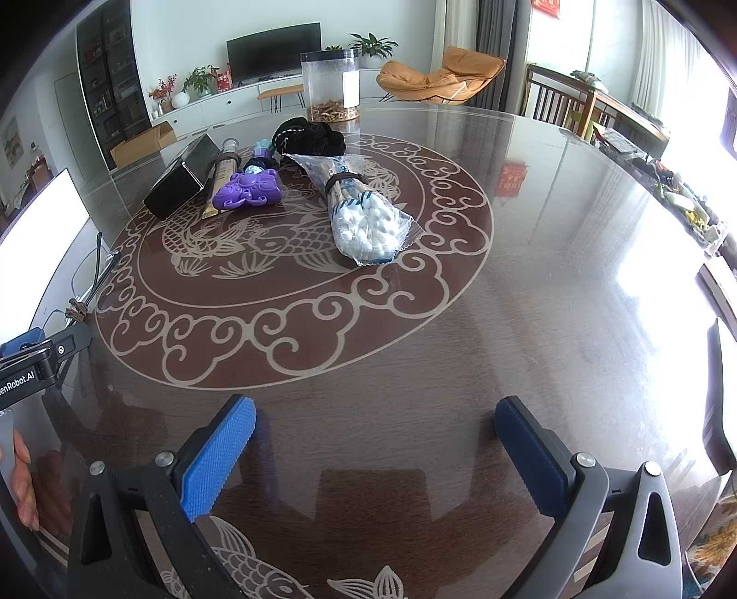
A string stretched from the spot at x=354, y=81 to the spot at x=323, y=192 would measure 0.29 metres.
In the depth comparison of the spot at x=293, y=114 and the spot at x=323, y=192, the closer one is the spot at x=323, y=192.
Of the spot at x=581, y=203 and the spot at x=354, y=81, the camera is closer to the spot at x=581, y=203.
The camera sees the spot at x=267, y=408 at a depth of 0.12 metres.
From the lens, the spot at x=525, y=422 is about 0.09 metres away.
